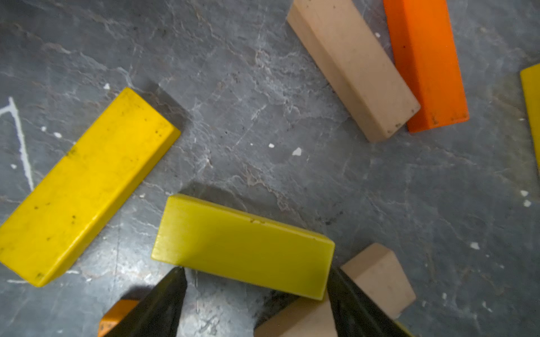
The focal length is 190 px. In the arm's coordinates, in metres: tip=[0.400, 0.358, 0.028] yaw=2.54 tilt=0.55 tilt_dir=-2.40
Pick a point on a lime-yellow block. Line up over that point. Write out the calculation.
Lime-yellow block: at (242, 248)
Where the gripper would land: (261, 276)
Error right in the image ≈ -0.010 m
Error up in the image ≈ 0.014 m
Image right, in the arm's axes = (cos(yaw), sin(yaw)) = (cos(2.54), sin(2.54)) = (-0.824, 0.566)
Image up, in the arm's axes = (-sin(yaw), cos(yaw)) = (-0.566, -0.824)
Move = error right · image right + error up · image up = -0.010 · (-0.824, 0.566) + 0.014 · (-0.566, -0.824) = (0.000, -0.017) m
New position = tip + move = (0.400, 0.358) + (0.000, -0.017) = (0.400, 0.341) m
Distance to move = √(0.000² + (-0.017)²) = 0.017 m
Lined up before the move (within 0.02 m)? 0.017 < 0.02, so yes
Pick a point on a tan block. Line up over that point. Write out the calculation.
Tan block: at (380, 271)
Where the gripper would land: (261, 276)
Error right in the image ≈ 0.065 m
Error up in the image ≈ -0.001 m
Image right, in the arm's axes = (cos(yaw), sin(yaw)) = (cos(2.54), sin(2.54)) = (-0.824, 0.566)
Image up, in the arm's axes = (-sin(yaw), cos(yaw)) = (-0.566, -0.824)
Move = error right · image right + error up · image up = 0.065 · (-0.824, 0.566) + (-0.001) · (-0.566, -0.824) = (-0.053, 0.038) m
New position = tip + move = (0.400, 0.358) + (-0.053, 0.038) = (0.347, 0.396) m
Distance to move = √((-0.053)² + 0.038²) = 0.065 m
Lined up before the move (within 0.02 m)? 0.065 ≥ 0.02, so no
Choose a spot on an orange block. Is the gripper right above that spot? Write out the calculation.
Orange block: at (426, 64)
Where the gripper would land: (261, 276)
Error right in the image ≈ 0.095 m
Error up in the image ≈ 0.109 m
Image right, in the arm's axes = (cos(yaw), sin(yaw)) = (cos(2.54), sin(2.54)) = (-0.824, 0.566)
Image up, in the arm's axes = (-sin(yaw), cos(yaw)) = (-0.566, -0.824)
Move = error right · image right + error up · image up = 0.095 · (-0.824, 0.566) + 0.109 · (-0.566, -0.824) = (-0.140, -0.036) m
New position = tip + move = (0.400, 0.358) + (-0.140, -0.036) = (0.260, 0.322) m
Distance to move = √((-0.140)² + (-0.036)²) = 0.145 m
Lined up (within 0.02 m)? 0.145 ≥ 0.02, so no
